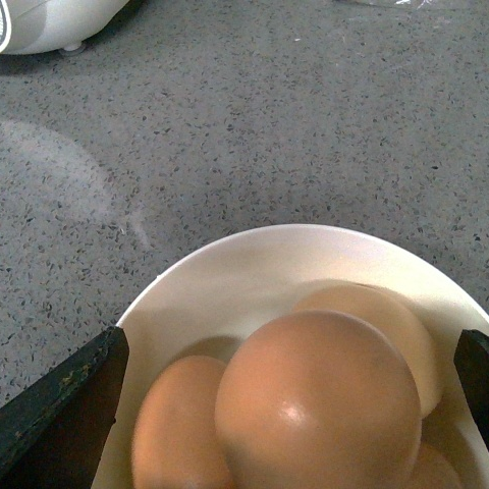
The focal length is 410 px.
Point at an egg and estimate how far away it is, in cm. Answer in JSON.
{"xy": [318, 399], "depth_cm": 7.3}
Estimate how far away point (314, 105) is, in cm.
23.4
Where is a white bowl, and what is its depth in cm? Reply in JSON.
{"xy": [246, 279], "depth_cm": 13.6}
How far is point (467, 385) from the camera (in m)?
0.097
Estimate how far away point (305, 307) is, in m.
0.123
